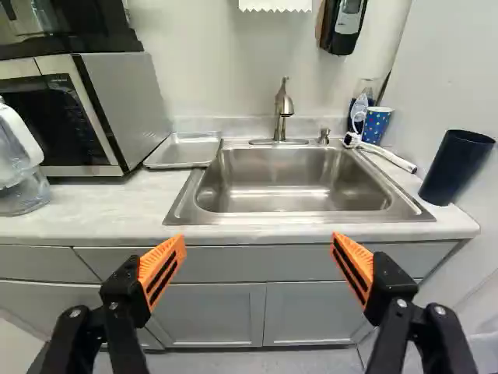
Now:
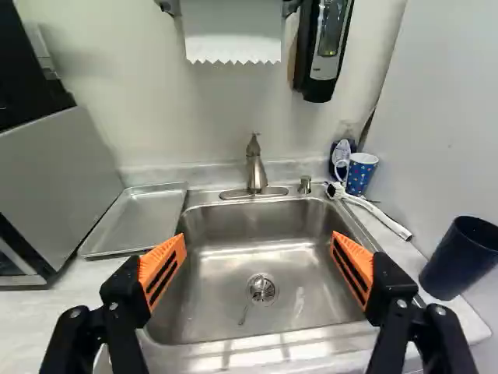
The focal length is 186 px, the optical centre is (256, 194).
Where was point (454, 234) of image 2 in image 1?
[448, 140]
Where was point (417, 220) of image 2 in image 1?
[422, 153]
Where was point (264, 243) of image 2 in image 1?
[285, 188]
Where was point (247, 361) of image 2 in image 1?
[275, 223]
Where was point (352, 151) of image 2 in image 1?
[369, 105]
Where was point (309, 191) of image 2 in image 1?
[327, 142]
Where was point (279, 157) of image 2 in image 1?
[302, 113]
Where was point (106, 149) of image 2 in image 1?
[161, 96]
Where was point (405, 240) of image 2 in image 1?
[411, 173]
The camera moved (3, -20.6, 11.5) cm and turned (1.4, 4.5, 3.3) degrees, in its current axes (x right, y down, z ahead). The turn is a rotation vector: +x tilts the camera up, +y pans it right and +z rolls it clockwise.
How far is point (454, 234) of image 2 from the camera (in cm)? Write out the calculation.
Match in image 1: (448, 140)
Lens distortion: too large to triangulate
Depth by eye ≈ 32.3 cm
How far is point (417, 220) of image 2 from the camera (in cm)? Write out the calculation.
Match in image 1: (422, 153)
Lens distortion: small
Corrected for the turn = (422, 153) rotated by (-1.4, -4.5, -3.3) degrees = (394, 152)
Parallax in y = 152 − 220 = -68 px
Pixels from centre = 152 − 194 = -42 px
Depth = (focal length × move down − pixels from centre × move ahead) / parallax = (186 × (-20.6) − (-42) × 11.5) / (-68) = (-3831.6 − (-483)) / (-68) = -3348.6 / (-68) = 49.2 cm
